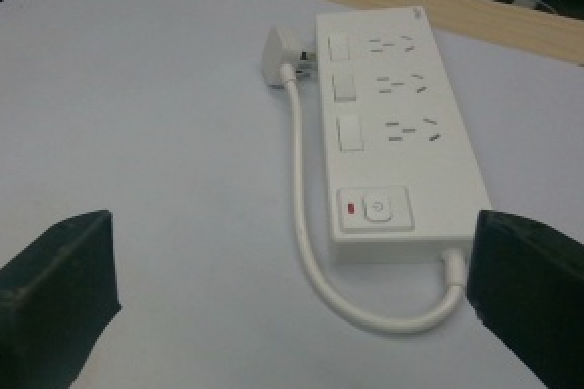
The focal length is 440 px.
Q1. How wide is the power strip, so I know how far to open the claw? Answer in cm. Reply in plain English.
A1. About 8.4 centimetres across.

